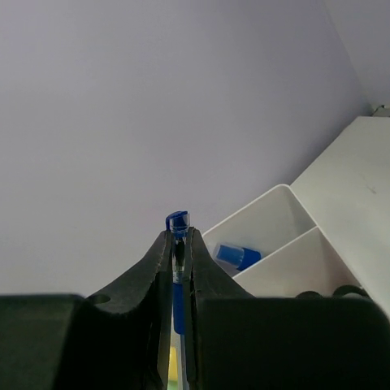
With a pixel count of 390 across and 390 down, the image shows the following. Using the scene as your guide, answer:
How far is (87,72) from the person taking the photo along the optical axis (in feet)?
1.265

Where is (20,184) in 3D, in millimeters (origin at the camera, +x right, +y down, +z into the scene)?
(-213, -13, 388)

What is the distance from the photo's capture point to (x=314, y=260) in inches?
10.38

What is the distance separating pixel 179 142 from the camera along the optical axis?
1.463 feet

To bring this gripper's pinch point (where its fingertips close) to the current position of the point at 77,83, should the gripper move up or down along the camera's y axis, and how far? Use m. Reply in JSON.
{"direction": "up", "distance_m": 0.155}

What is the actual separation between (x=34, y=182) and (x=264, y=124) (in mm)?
330

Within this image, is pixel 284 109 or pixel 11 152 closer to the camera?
pixel 11 152

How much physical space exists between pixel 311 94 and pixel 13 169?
43.7 centimetres

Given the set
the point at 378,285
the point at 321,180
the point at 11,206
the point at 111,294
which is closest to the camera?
the point at 111,294

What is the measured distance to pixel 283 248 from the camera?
25.5 cm

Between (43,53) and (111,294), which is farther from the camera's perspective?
(43,53)

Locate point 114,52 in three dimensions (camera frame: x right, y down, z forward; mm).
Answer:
(-99, -174, 391)

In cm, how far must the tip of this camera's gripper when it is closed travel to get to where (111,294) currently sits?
7.3

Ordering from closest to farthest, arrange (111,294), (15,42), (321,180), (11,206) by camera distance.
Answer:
(111,294), (15,42), (11,206), (321,180)

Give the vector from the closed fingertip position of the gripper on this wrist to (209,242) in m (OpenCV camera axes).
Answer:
(0.020, 0.024, 0.151)

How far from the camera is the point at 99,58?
387 millimetres

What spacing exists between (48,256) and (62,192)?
0.297 ft

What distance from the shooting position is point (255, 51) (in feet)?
1.491

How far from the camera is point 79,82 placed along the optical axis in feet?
1.264

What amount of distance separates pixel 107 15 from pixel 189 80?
0.125m

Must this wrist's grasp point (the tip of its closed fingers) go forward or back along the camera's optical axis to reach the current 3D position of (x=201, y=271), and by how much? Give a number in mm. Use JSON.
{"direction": "back", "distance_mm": 54}

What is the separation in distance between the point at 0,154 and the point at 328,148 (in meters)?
0.463

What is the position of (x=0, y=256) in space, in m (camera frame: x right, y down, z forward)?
(-0.246, 0.079, 0.400)

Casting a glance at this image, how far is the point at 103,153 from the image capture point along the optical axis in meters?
0.414

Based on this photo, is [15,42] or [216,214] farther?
[216,214]

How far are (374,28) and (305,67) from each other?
98 millimetres

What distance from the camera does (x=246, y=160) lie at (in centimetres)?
48.9
